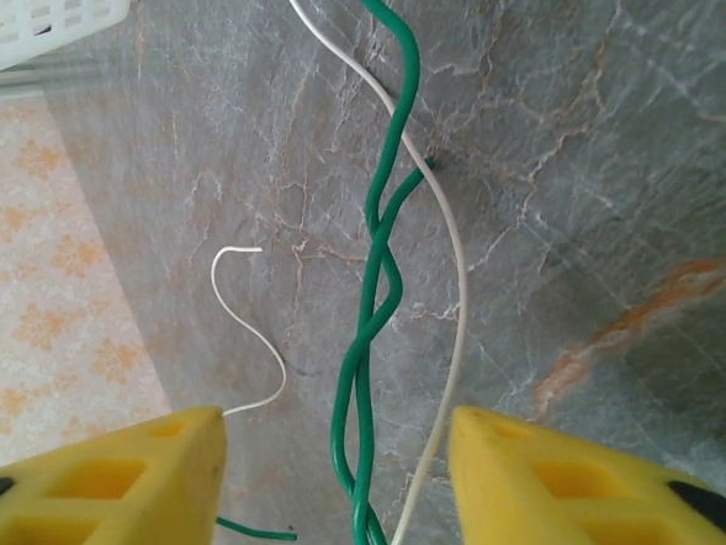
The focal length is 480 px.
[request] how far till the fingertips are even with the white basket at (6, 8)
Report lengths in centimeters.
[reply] 13.6
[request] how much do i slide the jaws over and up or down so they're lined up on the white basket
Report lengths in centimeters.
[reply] 12.7 to the left; 7.5 up
